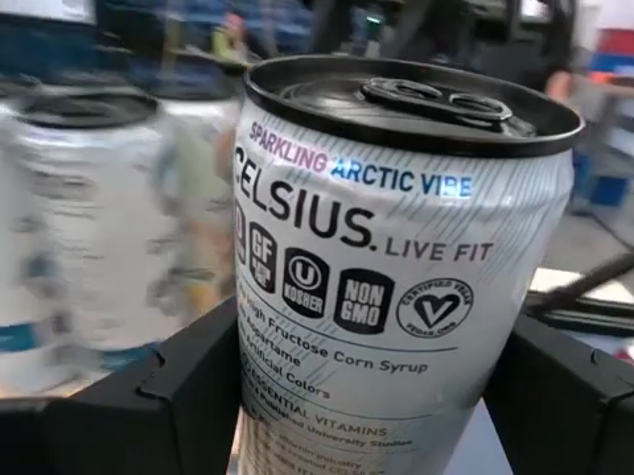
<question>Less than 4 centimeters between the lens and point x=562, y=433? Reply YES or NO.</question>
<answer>NO</answer>
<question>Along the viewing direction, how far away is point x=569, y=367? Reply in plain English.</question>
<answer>Approximately 6.7 centimeters.</answer>
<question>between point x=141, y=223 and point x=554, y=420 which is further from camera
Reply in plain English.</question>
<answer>The more distant is point x=141, y=223.</answer>
